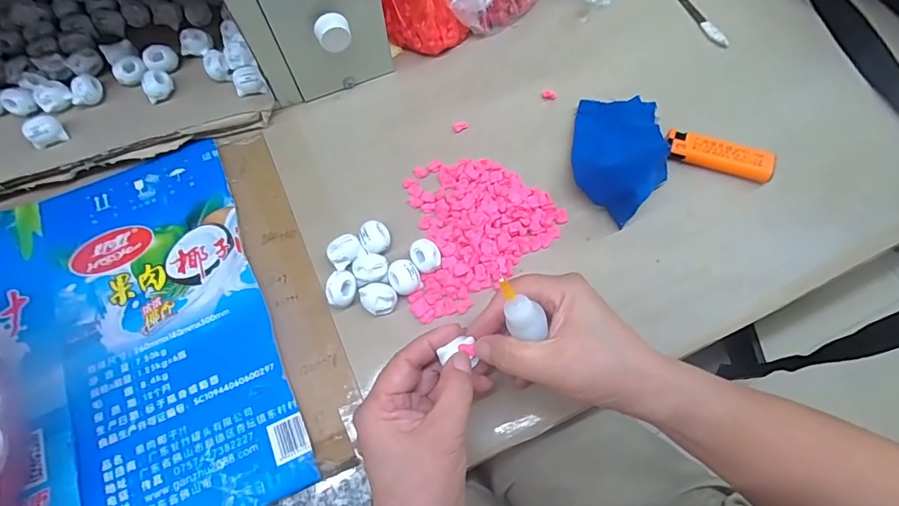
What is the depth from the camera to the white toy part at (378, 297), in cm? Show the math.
Edges: (359, 299), (398, 299)
Physical span parallel to the image plane ≈ 2.8 cm
Apparent span = 398 - 359 = 39 px
Focal length ≈ 460 px
Distance = focal length * physical span / apparent span = 460 * 2.8 / 39 = 33.0 cm
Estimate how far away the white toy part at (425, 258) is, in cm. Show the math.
Edges: (425, 238), (425, 273)
Physical span parallel to the image plane ≈ 2.6 cm
Apparent span = 273 - 238 = 35 px
Distance = focal length * physical span / apparent span = 460 * 2.6 / 35 = 34.2 cm
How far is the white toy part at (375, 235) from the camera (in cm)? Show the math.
Edges: (375, 220), (375, 253)
Physical span parallel to the image plane ≈ 2.5 cm
Apparent span = 253 - 220 = 33 px
Distance = focal length * physical span / apparent span = 460 * 2.5 / 33 = 34.8 cm
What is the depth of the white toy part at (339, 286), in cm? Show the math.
Edges: (341, 270), (341, 308)
Physical span parallel to the image plane ≈ 2.7 cm
Apparent span = 308 - 270 = 38 px
Distance = focal length * physical span / apparent span = 460 * 2.7 / 38 = 32.7 cm
